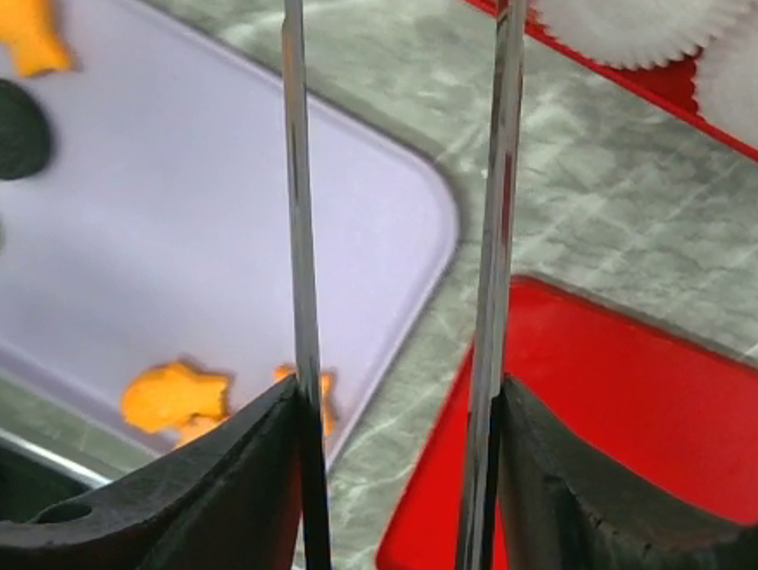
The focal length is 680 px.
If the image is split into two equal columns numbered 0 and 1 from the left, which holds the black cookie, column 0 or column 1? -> Column 0.
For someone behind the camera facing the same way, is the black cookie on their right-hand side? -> No.
